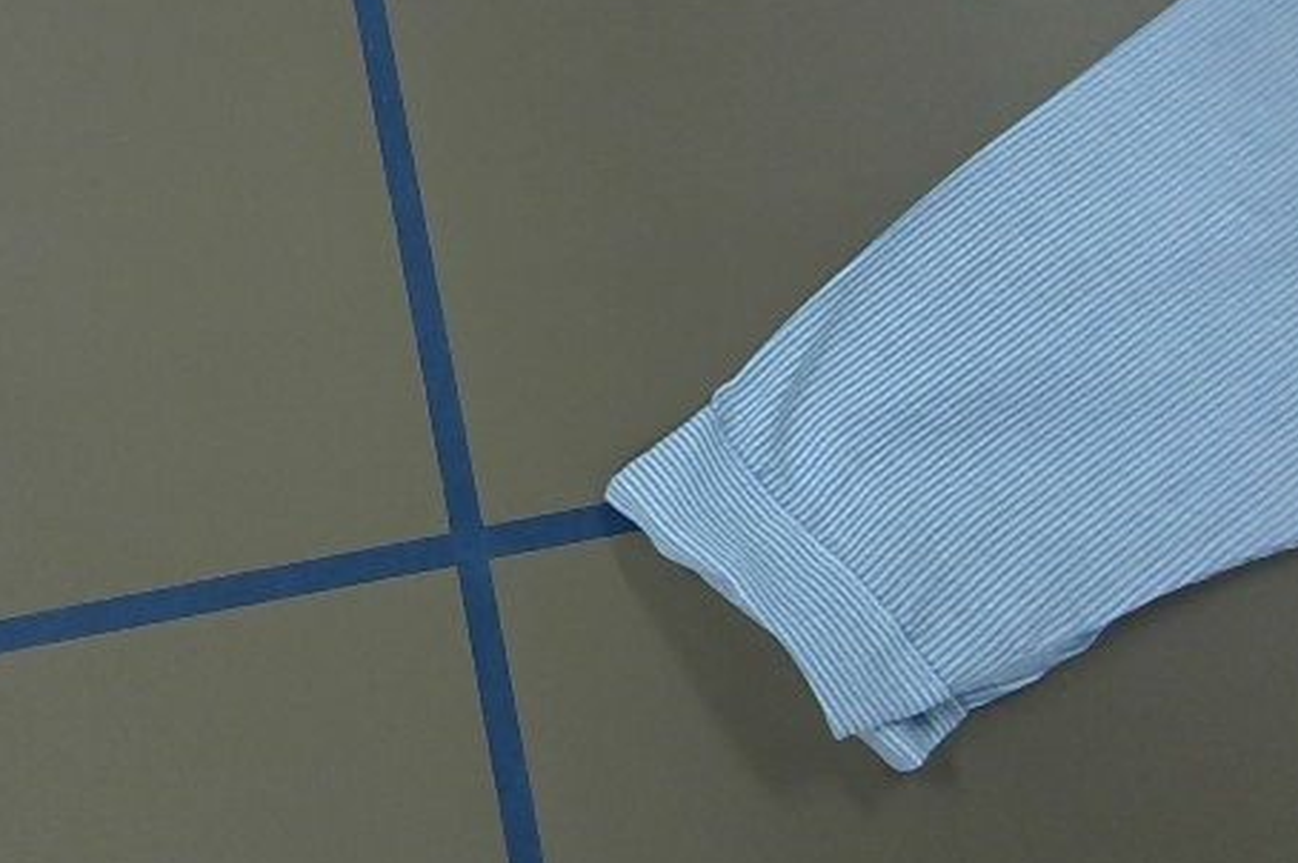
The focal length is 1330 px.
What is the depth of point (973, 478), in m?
0.39
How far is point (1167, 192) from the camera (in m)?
0.40
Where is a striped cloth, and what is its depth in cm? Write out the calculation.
Pixel: (1090, 387)
Endpoints: (981, 154), (1282, 550)
Span in the image = √((1282 − 981)² + (550 − 154)²) = 497 px
True span ≈ 14.2 cm
Distance = focal length × true span ÷ span in the image = 1330 × 14.2 ÷ 497 = 38.0 cm
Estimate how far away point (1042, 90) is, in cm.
41.4
